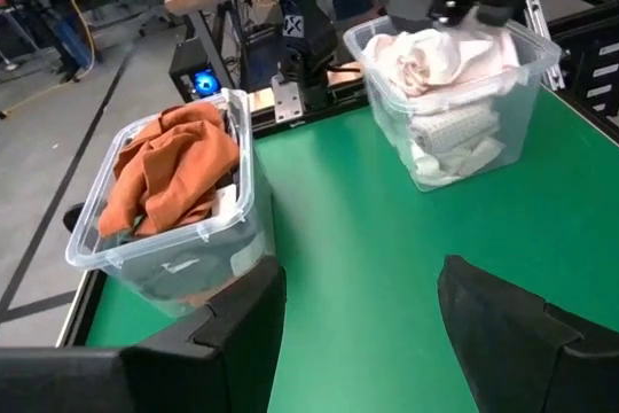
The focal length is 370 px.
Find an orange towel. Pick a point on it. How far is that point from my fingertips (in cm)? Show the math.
Where the fingertips would meet: at (361, 275), depth ≈ 11.0 cm
Orange towel: at (181, 153), depth ≈ 42.1 cm
Ahead = object depth − fingertip depth = 42.1 − 11.0 = 31.1 cm
Right of the fingertips ≈ -17.5 cm
Down from the fingertips ≈ -8.4 cm
Straight-line distance = √(ahead² + right² + down²) = √(31.1² + (-17.5)² + (-8.4)²) = 36.7 cm
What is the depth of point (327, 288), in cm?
44.3
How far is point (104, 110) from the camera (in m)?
3.322
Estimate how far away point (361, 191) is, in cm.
54.2
